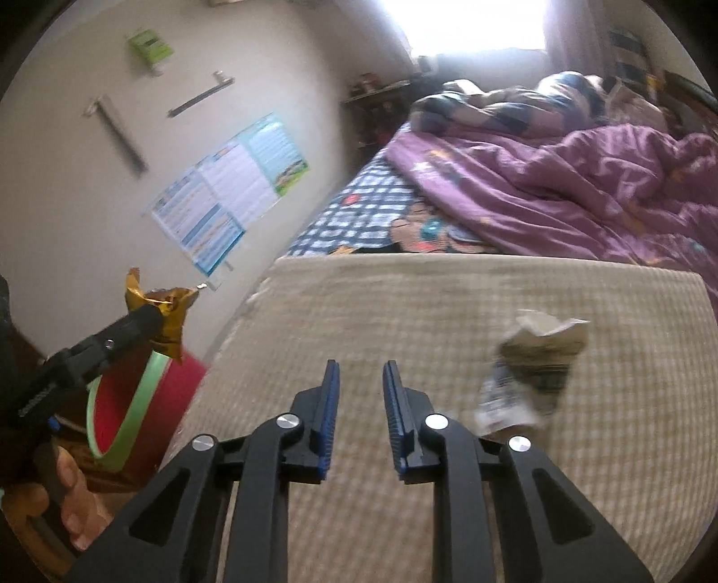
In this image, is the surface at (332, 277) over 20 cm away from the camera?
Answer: yes
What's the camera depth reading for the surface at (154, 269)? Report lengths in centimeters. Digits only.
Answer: 120.1
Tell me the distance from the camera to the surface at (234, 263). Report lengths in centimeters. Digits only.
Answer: 164.5
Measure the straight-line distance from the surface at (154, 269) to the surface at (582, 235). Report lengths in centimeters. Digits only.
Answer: 183.2
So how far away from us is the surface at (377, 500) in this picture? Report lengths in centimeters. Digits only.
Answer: 14.8
